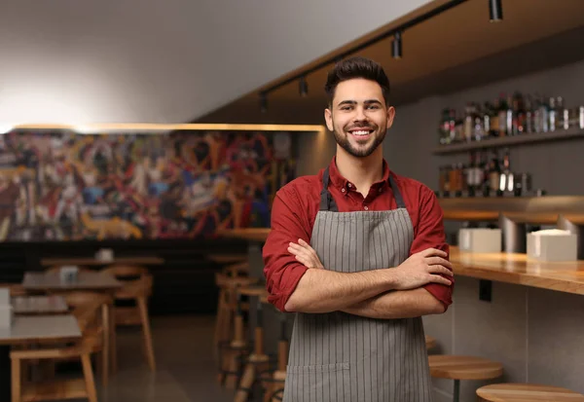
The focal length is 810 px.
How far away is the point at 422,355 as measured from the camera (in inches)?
82.3

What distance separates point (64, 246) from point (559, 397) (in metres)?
8.64

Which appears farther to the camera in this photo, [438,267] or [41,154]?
[41,154]

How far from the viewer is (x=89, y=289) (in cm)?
685

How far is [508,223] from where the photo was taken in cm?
433

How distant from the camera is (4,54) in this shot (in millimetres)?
4895

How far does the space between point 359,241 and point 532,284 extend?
1124 millimetres

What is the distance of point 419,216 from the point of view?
6.97 feet

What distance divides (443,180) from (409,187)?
501 cm

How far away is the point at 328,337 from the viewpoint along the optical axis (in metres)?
2.04

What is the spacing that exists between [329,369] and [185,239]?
9.11 m

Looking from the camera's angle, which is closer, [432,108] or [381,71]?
[381,71]

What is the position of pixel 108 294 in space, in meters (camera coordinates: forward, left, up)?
(6.72, 1.53, -0.78)

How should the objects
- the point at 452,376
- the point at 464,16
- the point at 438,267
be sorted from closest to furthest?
the point at 438,267 → the point at 452,376 → the point at 464,16

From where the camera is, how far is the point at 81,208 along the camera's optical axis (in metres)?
10.8

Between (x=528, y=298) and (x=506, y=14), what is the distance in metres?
1.46

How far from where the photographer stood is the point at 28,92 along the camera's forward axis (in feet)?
16.7

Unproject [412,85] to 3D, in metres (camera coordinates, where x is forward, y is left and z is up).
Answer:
(6.63, -0.99, 0.95)

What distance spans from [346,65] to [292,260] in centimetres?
51

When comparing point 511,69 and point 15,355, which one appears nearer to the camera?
point 15,355

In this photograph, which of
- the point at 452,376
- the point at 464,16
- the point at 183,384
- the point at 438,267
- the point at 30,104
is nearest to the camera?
the point at 438,267

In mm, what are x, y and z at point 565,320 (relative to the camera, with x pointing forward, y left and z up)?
(3324, -1130, -494)

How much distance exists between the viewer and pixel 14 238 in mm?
10469
